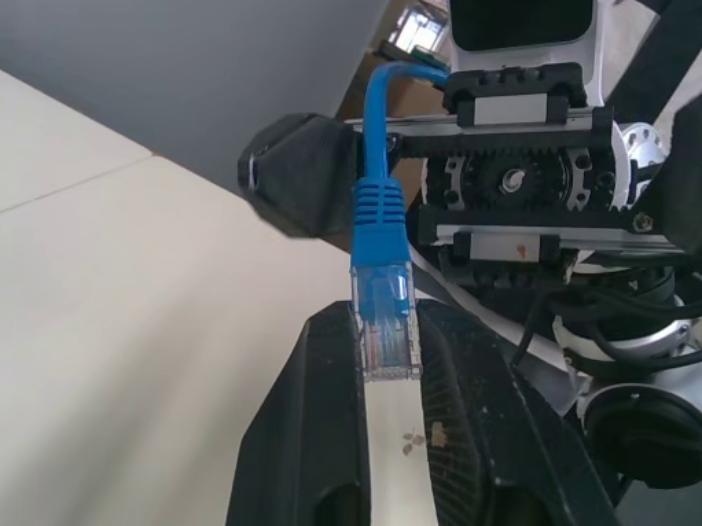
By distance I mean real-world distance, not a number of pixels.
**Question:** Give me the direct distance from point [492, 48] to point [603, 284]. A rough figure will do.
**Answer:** That's roughly 16 centimetres.

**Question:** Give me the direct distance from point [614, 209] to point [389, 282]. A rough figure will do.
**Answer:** That's roughly 8 centimetres.

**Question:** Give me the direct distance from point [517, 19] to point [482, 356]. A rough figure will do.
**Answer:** That's roughly 10 centimetres.

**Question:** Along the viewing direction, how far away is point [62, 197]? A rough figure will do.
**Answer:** Depth: 47 centimetres.

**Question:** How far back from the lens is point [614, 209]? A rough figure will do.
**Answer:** The depth is 14 centimetres.

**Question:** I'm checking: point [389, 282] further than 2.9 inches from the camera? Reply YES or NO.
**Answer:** YES.

